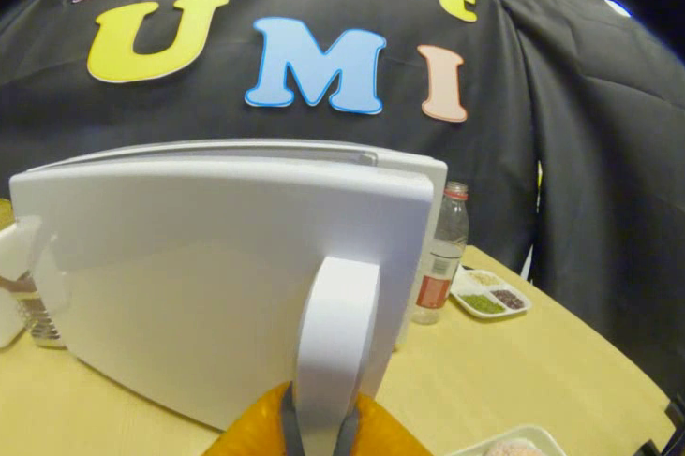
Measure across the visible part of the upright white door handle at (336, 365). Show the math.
Physical size ≈ 2.3 cm
Edge pixels: (297, 359), (363, 370)
Size in pixels = √((363 − 297)² + (370 − 359)²) = 67 px
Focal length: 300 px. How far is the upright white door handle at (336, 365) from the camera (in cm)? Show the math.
Depth = focal length × physical size / size in pixels = 300 × 2.3 / 67 = 10.3 cm
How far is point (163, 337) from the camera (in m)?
0.165
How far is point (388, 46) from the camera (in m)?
0.613
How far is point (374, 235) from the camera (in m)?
0.106
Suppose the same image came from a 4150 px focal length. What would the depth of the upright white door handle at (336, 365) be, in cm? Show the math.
Depth = focal length × physical size / size in pixels = 4150 × 2.3 / 67 = 142.5 cm
